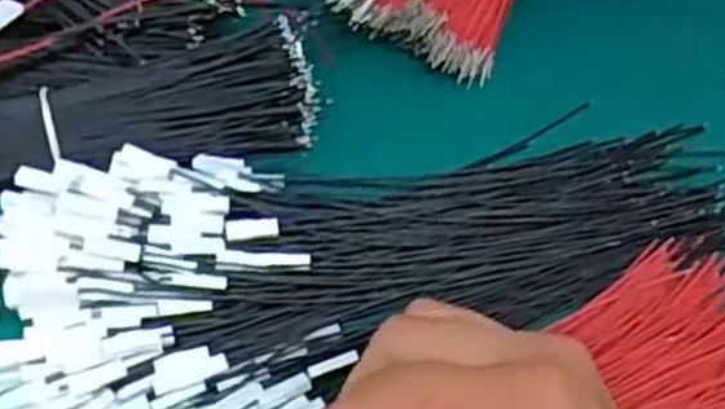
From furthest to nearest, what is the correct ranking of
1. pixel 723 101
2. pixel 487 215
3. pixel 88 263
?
pixel 723 101 > pixel 487 215 > pixel 88 263

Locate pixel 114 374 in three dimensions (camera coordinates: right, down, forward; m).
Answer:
(-0.086, 0.059, 0.337)

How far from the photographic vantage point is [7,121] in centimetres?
39.4

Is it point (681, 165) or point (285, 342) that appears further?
point (681, 165)

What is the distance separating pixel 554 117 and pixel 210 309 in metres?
0.180

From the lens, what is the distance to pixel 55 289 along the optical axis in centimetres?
34.3

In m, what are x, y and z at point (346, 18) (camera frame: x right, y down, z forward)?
(-0.007, -0.083, 0.429)

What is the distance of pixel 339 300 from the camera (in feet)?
1.207

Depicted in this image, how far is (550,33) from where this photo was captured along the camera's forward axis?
1.519ft

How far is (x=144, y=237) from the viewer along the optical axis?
1.181 feet

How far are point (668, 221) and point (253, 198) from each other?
6.67 inches

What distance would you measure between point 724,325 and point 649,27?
6.98 inches

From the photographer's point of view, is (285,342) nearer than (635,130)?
Yes

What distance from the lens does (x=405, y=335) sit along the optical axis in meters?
0.278

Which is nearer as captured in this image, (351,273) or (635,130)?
(351,273)

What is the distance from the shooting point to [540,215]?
1.273ft

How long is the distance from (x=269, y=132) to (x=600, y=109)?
0.153 meters

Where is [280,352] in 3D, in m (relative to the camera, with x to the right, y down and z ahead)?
(-0.030, 0.055, 0.356)

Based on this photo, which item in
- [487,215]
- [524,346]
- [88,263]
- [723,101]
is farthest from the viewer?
[723,101]

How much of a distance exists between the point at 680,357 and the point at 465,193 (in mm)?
109

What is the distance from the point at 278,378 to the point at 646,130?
0.660 ft

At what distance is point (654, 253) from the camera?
1.251 feet

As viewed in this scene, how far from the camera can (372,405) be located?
0.885ft
